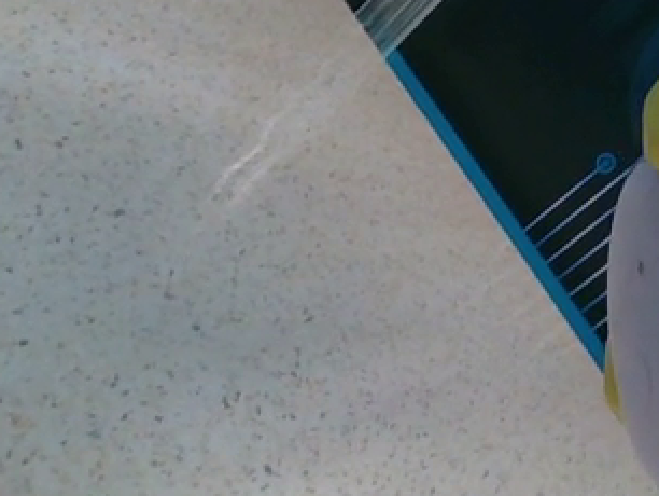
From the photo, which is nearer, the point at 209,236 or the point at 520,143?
the point at 209,236

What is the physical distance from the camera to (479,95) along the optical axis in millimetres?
791

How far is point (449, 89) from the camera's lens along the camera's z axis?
0.810 metres

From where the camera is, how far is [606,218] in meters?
0.711

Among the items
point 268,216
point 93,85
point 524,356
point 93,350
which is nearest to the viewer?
point 93,350

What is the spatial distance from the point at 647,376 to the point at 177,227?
0.319m

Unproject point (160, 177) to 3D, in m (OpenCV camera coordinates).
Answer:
(-0.078, -0.033, 0.416)

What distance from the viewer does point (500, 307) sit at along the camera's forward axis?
0.586 meters

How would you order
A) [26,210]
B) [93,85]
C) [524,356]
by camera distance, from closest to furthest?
[26,210]
[93,85]
[524,356]

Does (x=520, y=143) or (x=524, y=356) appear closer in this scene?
(x=524, y=356)

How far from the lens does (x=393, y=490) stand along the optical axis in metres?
0.376

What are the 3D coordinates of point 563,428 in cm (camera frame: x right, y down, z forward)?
(15.3, 11.8, 53.0)

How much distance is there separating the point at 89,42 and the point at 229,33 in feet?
0.464

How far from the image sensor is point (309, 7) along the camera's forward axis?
718mm

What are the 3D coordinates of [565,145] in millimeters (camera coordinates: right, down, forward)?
(212, -92, 736)

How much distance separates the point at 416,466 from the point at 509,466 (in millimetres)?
81

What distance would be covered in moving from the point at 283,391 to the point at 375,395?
6.2 centimetres

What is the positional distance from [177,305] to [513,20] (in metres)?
0.523

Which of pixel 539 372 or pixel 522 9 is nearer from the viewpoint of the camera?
pixel 539 372

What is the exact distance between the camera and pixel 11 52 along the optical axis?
0.403m

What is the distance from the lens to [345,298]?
0.457m

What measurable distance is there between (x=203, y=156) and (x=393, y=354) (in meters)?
0.144

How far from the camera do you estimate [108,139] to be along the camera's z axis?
0.409m
